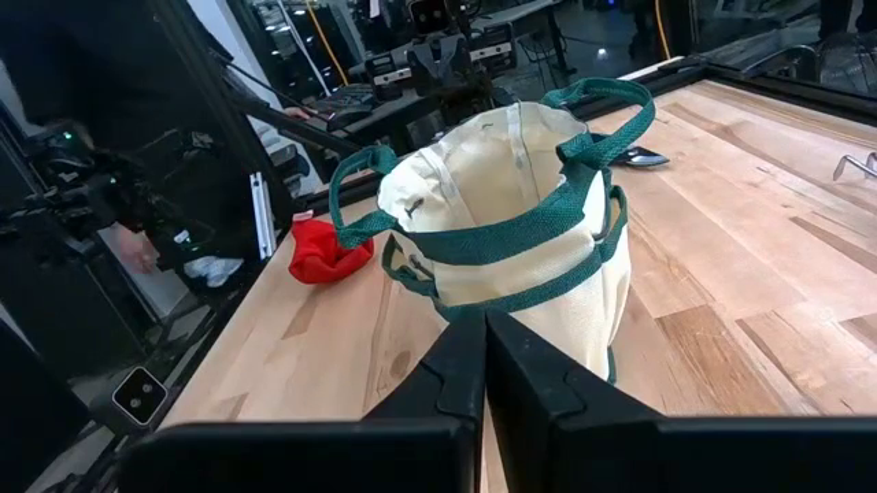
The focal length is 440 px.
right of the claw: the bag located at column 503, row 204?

yes

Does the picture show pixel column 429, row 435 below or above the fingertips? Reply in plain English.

In the picture, pixel column 429, row 435 is below the fingertips.

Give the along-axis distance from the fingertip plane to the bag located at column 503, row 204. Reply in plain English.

Measured along the approach axis, the fingertips are short of the bag located at column 503, row 204 by 27.8 centimetres.

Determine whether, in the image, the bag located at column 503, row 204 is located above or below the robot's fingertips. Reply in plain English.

In the image, the bag located at column 503, row 204 is above the robot's fingertips.

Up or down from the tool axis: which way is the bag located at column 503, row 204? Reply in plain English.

In gripper coordinates, the vertical direction toward the bag located at column 503, row 204 is down.

